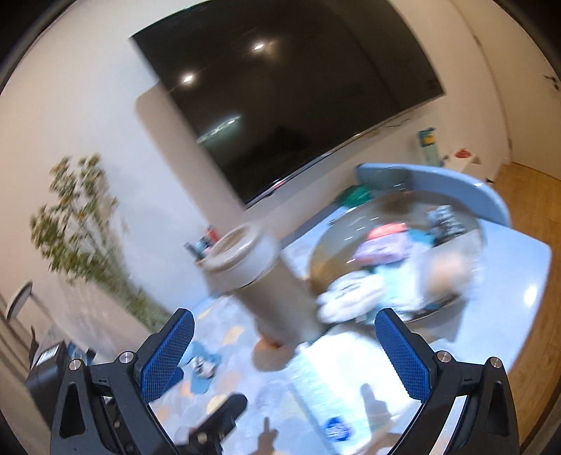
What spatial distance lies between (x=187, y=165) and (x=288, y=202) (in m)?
0.29

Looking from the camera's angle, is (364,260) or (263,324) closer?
(263,324)

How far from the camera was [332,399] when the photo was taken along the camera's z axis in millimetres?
164

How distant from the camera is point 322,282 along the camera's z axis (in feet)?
1.10

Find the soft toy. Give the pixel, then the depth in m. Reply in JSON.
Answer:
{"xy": [351, 298], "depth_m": 0.211}

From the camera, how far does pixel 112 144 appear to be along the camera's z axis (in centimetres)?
36.9

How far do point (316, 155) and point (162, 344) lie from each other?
1.580ft

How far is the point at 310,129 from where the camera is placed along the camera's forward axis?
438 millimetres

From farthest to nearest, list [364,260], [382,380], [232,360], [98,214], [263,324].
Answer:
[98,214], [232,360], [364,260], [263,324], [382,380]

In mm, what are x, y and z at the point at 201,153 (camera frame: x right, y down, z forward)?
(-197, -231, 467)

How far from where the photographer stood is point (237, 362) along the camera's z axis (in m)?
0.33

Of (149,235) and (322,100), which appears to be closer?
(322,100)

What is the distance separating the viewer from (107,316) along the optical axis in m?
0.49

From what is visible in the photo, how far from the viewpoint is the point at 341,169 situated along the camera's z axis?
0.61m

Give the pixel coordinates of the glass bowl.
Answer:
(480, 242)

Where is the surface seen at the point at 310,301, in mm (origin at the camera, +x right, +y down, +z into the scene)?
(31, 60, 235)

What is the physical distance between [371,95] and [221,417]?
2.321ft

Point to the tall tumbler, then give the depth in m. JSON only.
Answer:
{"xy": [270, 291], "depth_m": 0.199}

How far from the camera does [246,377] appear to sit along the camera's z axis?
299 mm

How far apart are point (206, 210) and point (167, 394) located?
45.3 cm
